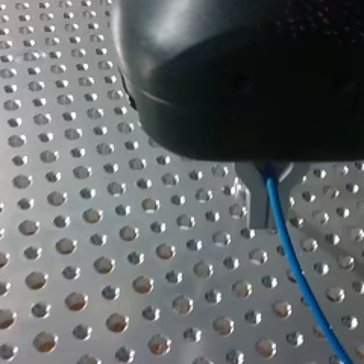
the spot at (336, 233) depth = 23.4 centimetres
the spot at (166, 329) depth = 19.6 centimetres
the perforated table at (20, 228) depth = 22.3 centimetres
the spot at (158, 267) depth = 21.5 centimetres
